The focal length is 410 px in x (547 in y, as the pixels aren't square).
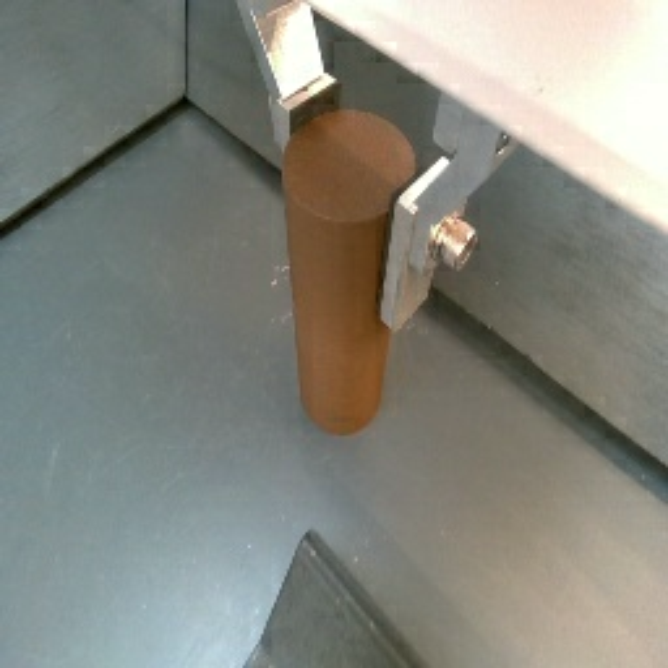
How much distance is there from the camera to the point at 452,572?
0.540ft

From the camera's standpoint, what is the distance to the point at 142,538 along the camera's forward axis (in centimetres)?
17.2

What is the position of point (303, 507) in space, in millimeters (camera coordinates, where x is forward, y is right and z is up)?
(177, -10, -56)

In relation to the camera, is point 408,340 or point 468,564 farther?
point 408,340

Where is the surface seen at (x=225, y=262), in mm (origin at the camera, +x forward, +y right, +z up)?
(244, -60, 33)

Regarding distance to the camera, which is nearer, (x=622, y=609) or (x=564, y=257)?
(x=622, y=609)

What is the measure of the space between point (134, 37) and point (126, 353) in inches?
7.33

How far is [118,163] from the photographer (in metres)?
0.289

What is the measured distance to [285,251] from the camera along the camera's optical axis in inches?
9.72

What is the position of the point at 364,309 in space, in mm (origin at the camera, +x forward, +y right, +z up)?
(141, 13, 7)

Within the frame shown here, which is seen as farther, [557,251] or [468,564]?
[557,251]

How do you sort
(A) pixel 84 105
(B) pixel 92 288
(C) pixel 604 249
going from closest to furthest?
(C) pixel 604 249 < (B) pixel 92 288 < (A) pixel 84 105

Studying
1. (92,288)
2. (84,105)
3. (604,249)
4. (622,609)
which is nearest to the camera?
(622,609)

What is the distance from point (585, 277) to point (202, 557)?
0.631 ft

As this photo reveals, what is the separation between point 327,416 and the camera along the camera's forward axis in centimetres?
18.5

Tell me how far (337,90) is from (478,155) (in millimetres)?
64

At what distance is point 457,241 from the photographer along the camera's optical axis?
0.370 feet

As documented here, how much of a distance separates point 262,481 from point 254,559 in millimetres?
25

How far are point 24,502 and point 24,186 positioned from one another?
0.163m

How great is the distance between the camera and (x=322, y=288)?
135mm

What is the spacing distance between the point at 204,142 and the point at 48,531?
0.212 metres

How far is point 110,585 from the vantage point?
0.538 feet

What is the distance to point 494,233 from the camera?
8.02 inches
